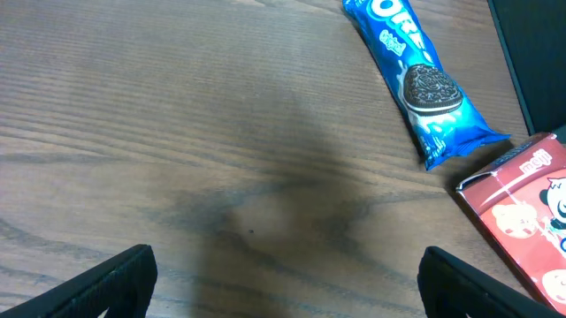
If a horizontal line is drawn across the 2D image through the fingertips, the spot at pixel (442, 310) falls below it.
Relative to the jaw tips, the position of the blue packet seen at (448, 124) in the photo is higher.
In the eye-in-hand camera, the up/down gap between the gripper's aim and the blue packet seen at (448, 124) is 7 mm up.
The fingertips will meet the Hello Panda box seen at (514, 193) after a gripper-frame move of 142 mm right, 24 mm down and 78 mm forward.
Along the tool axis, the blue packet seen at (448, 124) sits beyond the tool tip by 117 mm.
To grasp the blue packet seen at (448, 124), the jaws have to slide right.
